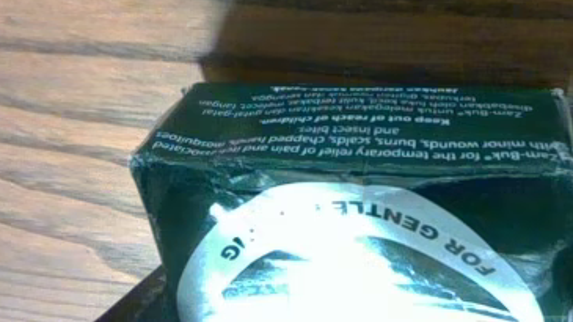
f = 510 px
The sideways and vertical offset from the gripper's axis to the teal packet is 0.2cm right and 3.1cm up.
